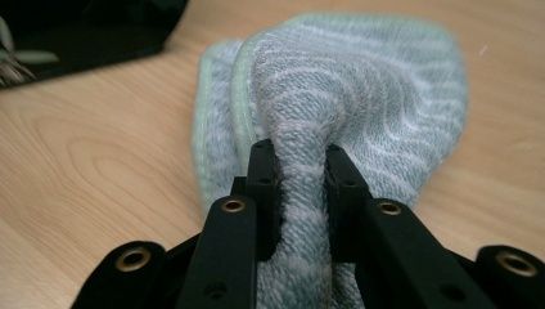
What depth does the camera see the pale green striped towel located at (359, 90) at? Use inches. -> 5.4 inches
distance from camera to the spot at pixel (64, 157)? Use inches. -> 6.0 inches
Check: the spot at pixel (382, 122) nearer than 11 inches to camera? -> Yes
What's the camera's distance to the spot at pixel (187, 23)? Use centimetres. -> 22.6 centimetres
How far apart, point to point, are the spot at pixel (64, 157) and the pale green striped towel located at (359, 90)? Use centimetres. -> 16.1 centimetres
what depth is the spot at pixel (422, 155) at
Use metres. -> 0.135 metres
